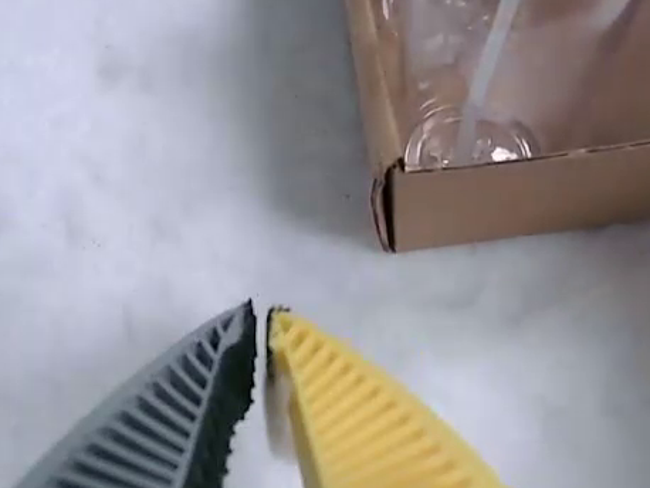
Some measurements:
Prompt: Of the two, the spot at pixel (122, 433) and the spot at pixel (341, 88), which one is farther back? Tell me briefly.
Response: Farther: the spot at pixel (341, 88)

Prompt: Please tell me the depth of the spot at pixel (314, 329) as seen from the camera. Tell me briefly.
Response: 12.6 centimetres, roughly.

Prompt: Who is nearer to the camera, the spot at pixel (354, 143) or the spot at pixel (303, 329)? Tell me briefly.
Response: The spot at pixel (303, 329) is closer to the camera.

Prompt: If you stretched a string from the spot at pixel (398, 212) straight to the spot at pixel (303, 329), how long would it be? Tell me briefly.
Response: Roughly 3.5 centimetres in a straight line.

